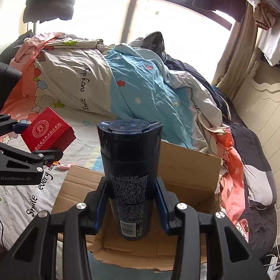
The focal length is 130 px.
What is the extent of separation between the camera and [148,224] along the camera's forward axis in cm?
11.3

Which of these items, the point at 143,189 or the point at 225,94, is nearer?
the point at 143,189

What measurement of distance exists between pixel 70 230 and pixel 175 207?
0.211 feet

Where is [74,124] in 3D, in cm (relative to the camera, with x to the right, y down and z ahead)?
(-27.3, -6.8, 50.4)

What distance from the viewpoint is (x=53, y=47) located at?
1.464 feet

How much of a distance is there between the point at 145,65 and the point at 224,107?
726mm

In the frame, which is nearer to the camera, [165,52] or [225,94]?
[165,52]

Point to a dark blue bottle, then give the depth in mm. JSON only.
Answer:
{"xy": [130, 170], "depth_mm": 83}

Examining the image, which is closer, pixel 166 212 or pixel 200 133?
pixel 166 212

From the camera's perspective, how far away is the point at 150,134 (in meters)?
0.08

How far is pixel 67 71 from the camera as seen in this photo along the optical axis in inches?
18.34

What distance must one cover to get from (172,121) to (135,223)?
0.47 meters

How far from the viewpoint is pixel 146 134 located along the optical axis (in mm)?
79

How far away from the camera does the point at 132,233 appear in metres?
0.11

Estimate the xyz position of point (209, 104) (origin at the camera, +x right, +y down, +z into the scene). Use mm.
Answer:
(290, -149, 487)

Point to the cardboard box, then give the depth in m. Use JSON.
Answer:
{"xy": [184, 170], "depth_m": 0.257}

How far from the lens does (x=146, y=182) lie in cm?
9.0

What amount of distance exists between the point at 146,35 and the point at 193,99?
405 mm

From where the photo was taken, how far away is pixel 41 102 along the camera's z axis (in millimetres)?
543
